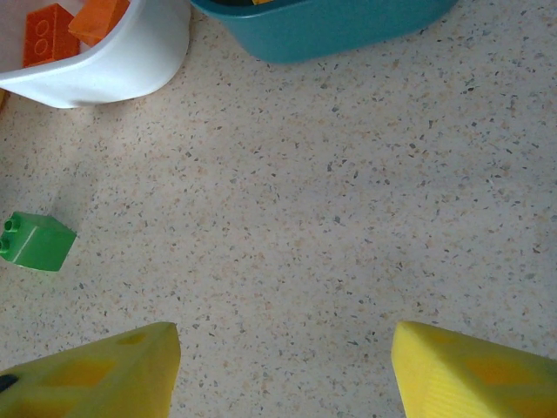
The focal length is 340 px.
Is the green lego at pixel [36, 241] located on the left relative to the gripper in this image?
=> Yes.
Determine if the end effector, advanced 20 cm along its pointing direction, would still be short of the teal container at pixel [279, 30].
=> No.
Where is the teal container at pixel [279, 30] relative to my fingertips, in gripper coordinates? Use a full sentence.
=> In the tool frame, the offset from the fingertips to the teal container at pixel [279, 30] is 2 mm left, 79 mm up and 127 mm forward.
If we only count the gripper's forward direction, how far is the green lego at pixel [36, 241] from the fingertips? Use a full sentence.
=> The forward offset of the green lego at pixel [36, 241] from the gripper's fingertips along the approach axis is 132 mm.
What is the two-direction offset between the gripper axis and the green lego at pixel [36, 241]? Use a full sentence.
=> To line the gripper up with the green lego at pixel [36, 241] in its own frame, it should move 171 mm left and 49 mm down.
